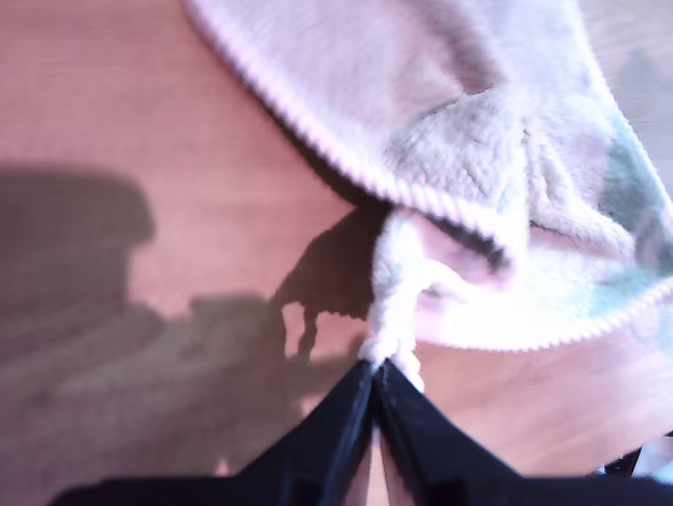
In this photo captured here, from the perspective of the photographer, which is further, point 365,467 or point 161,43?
point 161,43

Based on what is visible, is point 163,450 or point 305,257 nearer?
point 163,450

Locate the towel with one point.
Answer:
(475, 153)

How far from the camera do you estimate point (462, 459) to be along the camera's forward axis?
0.269ft

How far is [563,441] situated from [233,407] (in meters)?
0.178

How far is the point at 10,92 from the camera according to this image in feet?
0.590

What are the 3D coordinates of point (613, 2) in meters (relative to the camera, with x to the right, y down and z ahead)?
(0.205, -0.185, 0.381)

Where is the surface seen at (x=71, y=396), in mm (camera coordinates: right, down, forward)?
(-85, 46, 169)

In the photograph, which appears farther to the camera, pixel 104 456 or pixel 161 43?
pixel 161 43

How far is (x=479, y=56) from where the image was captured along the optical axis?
10.99 inches

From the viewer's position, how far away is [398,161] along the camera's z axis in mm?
237

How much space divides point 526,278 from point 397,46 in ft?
0.441

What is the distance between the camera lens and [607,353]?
11.66 inches

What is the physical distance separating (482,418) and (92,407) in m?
0.168

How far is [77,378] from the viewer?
17.1cm

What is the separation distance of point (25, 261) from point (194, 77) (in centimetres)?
9.4

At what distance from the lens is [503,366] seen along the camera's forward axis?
25.7 cm

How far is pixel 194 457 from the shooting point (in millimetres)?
182
